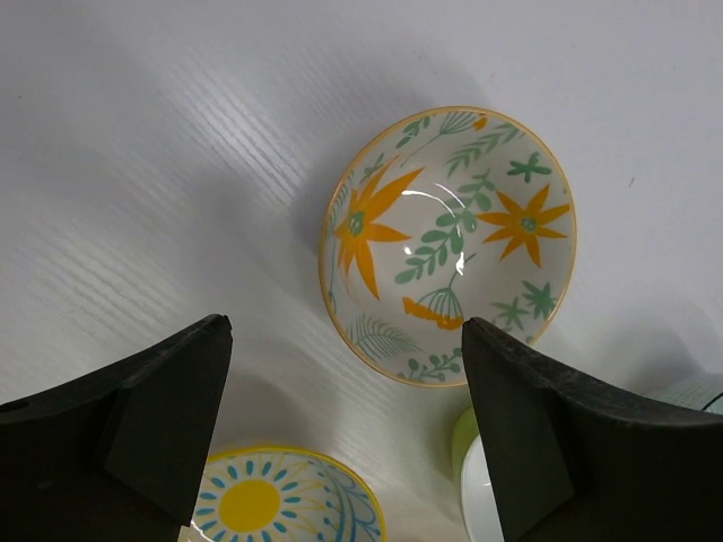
Which way the patterned bowl seen at (264, 494) moves to reach the flower-patterned bowl seen at (447, 228), left or right in the image: right.
Sliding the patterned bowl seen at (264, 494) over to the flower-patterned bowl seen at (447, 228) would move it in the image in this vertical direction: up.
